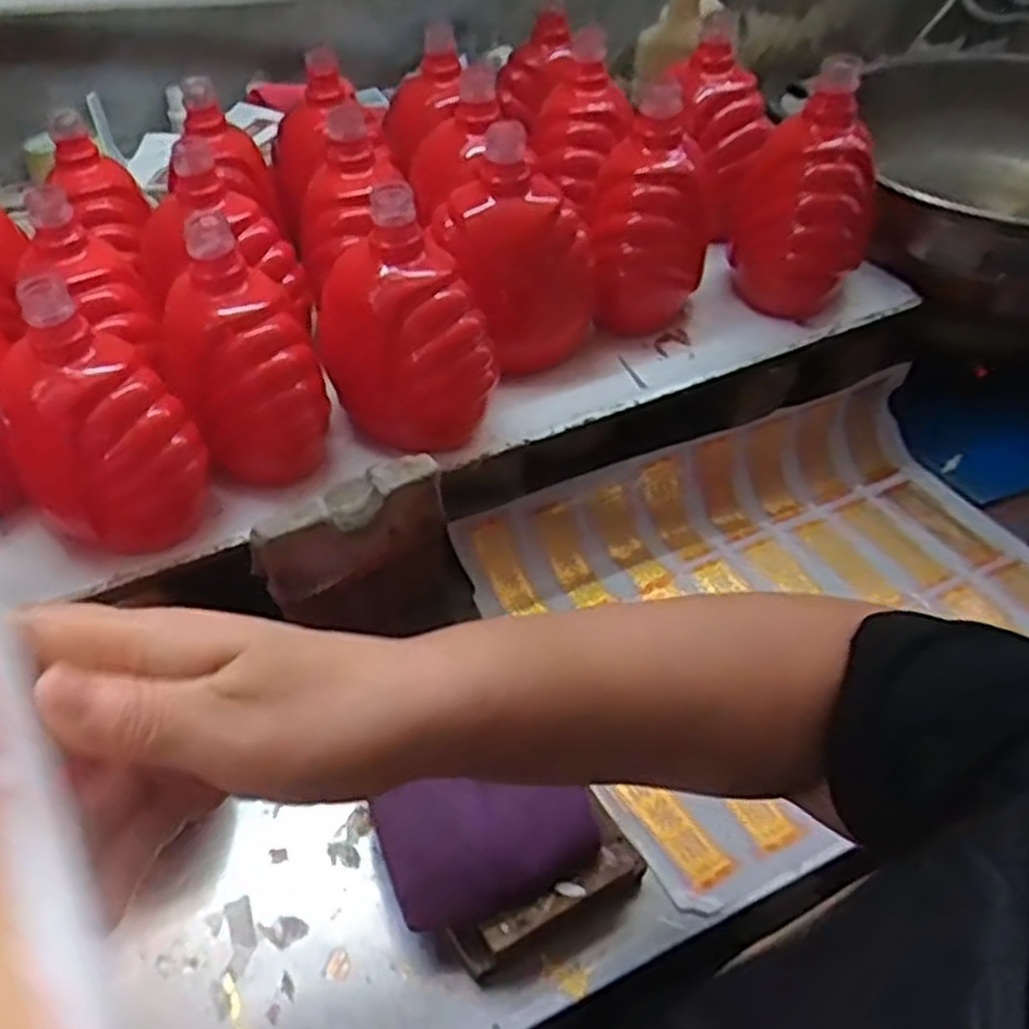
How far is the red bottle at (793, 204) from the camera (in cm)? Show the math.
Opposite edges: (823, 64), (821, 311)
True span: about 17.9 cm
Span in the image = sqrt((823 - 821)^2 + (311 - 64)^2) = 247 px
Focal length: about 850 px
Distance from the camera = focal length * true span / span in the image = 850 * 17.9 / 247 = 61.6 cm
